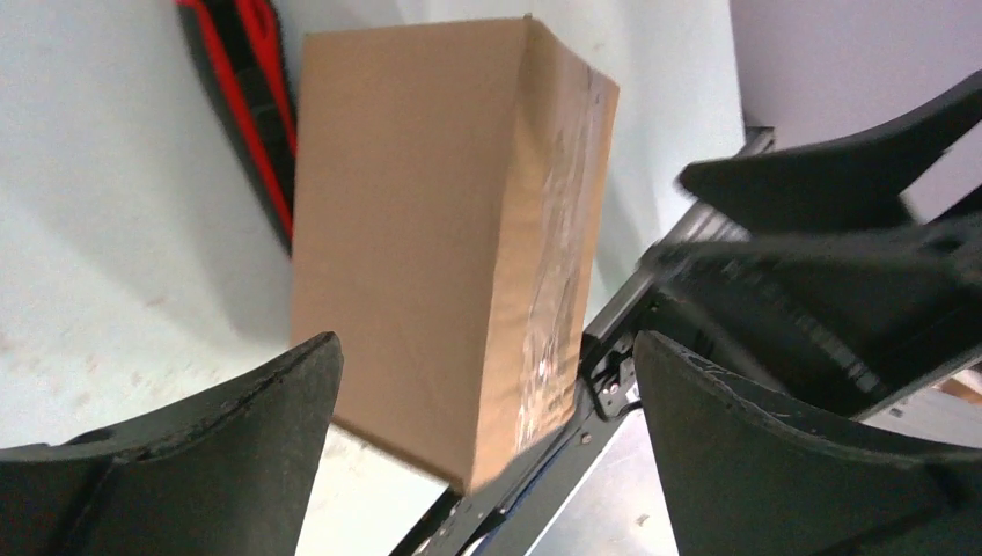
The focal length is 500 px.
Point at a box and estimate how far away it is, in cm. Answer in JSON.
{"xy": [459, 112], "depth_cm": 17.9}
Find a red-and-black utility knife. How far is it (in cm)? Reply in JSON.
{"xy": [229, 26], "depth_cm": 19.9}
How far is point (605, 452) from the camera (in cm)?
51.8
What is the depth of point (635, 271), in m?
0.493
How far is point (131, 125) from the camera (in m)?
0.209
